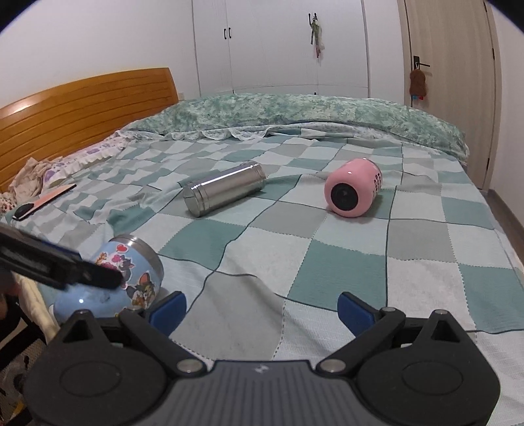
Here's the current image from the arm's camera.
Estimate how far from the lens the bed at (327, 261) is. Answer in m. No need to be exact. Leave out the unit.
0.28
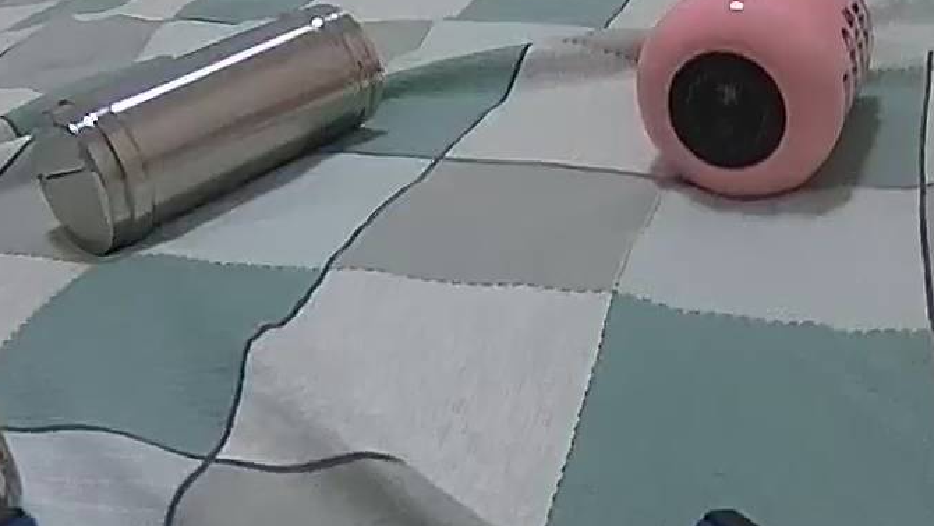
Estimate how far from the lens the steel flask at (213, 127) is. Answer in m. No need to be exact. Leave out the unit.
0.41
